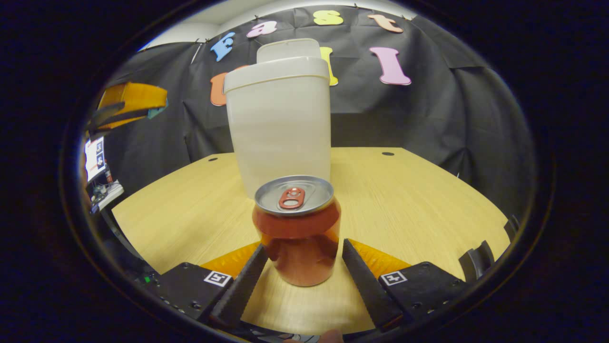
Measured from the camera, the farther of the surface at (304, 279) and the surface at (236, 136) is the surface at (236, 136).
The distance separating the surface at (311, 122) and the surface at (236, 136) is roughly 144 millimetres.
In the real scene, the surface at (260, 153) and the surface at (337, 141) are separated by 539 millimetres, point to point.
The camera depth at the surface at (187, 231) is 198 millimetres.
Of the surface at (311, 122) and the surface at (337, 141), the one in front from the camera's view is the surface at (311, 122).
From the camera's viewpoint, the closer of the surface at (321, 77) and the surface at (260, 153) is the surface at (321, 77).
